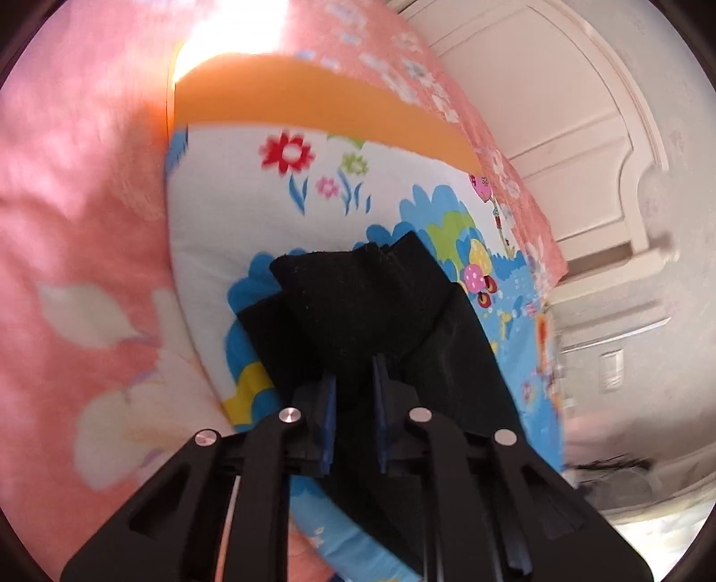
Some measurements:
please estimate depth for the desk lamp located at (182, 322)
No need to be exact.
Desk lamp not visible
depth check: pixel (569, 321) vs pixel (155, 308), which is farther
Pixel (569, 321)
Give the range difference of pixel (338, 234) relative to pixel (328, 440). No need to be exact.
Approx. 0.13 metres
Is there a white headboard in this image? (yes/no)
Yes
